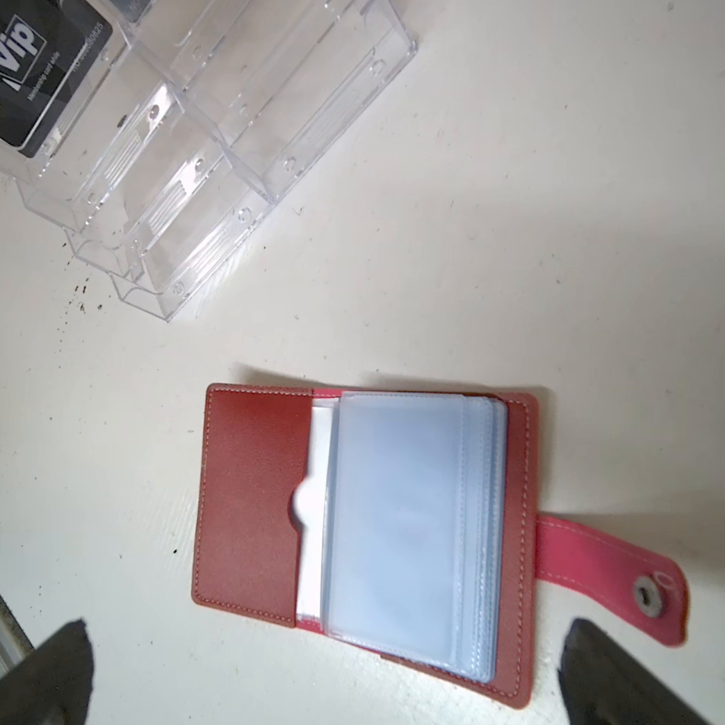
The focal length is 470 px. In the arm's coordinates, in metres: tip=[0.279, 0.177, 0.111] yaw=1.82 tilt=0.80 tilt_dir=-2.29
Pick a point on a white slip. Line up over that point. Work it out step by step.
White slip: pixel (310, 556)
Where the gripper would land: (447, 572)
Gap right in the picture ≈ -0.060 m
Gap up in the picture ≈ 0.001 m
Picture right, in the arm's axes = (cos(yaw), sin(yaw)) = (cos(1.82), sin(1.82)) = (-0.247, 0.969)
Picture up, in the arm's axes = (-sin(yaw), cos(yaw)) = (-0.969, -0.247)
Move = gap right · picture right + gap up · picture up = -0.060 · (-0.247, 0.969) + 0.001 · (-0.969, -0.247) = (0.014, -0.058) m
Target = tip + move = (0.279, 0.177) + (0.014, -0.058) = (0.293, 0.119) m
Length of the move = √(0.014² + (-0.058)²) = 0.060 m
Already lined up (within 0.02 m)? 0.060 ≥ 0.02, so no
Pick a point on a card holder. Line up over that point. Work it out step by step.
Card holder: pixel (247, 511)
Where the gripper would land: (447, 572)
Gap right in the picture ≈ -0.093 m
Gap up in the picture ≈ 0.017 m
Picture right, in the arm's axes = (cos(yaw), sin(yaw)) = (cos(1.82), sin(1.82)) = (-0.247, 0.969)
Picture up, in the arm's axes = (-sin(yaw), cos(yaw)) = (-0.969, -0.247)
Move = gap right · picture right + gap up · picture up = -0.093 · (-0.247, 0.969) + 0.017 · (-0.969, -0.247) = (0.006, -0.094) m
Target = tip + move = (0.279, 0.177) + (0.006, -0.094) = (0.285, 0.083) m
Length of the move = √(0.006² + (-0.094)²) = 0.094 m
Already lined up (within 0.02 m)? 0.094 ≥ 0.02, so no
